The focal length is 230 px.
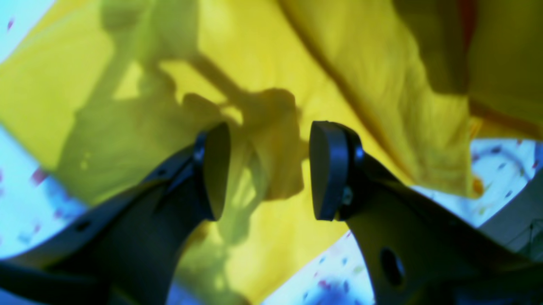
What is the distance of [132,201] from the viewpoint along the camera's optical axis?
6.3 centimetres

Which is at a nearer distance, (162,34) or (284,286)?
(162,34)

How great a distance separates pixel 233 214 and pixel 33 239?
127 mm

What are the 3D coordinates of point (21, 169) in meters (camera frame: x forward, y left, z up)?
(0.130, 0.147, -0.008)

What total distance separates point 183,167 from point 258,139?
3.15 inches

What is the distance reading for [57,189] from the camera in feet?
0.452

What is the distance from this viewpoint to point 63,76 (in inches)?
4.69

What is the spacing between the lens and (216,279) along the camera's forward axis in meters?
0.180

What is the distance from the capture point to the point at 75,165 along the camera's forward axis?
13.6cm

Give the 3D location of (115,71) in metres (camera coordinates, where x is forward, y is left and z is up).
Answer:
(0.124, 0.087, 0.045)

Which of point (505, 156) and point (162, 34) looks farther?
point (505, 156)

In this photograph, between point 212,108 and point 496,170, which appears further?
point 496,170

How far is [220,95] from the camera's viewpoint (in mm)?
146

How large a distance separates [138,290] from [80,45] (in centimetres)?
12.5

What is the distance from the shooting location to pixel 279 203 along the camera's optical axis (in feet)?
0.573

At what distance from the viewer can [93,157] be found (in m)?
0.136

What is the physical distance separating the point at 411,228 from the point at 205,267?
6.42 inches

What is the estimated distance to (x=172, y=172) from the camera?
8.0 centimetres

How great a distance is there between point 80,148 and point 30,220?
0.060 meters

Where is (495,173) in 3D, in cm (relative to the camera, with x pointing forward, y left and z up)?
(20.7, -20.0, -1.7)

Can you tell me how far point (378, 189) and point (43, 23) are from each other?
0.170 meters
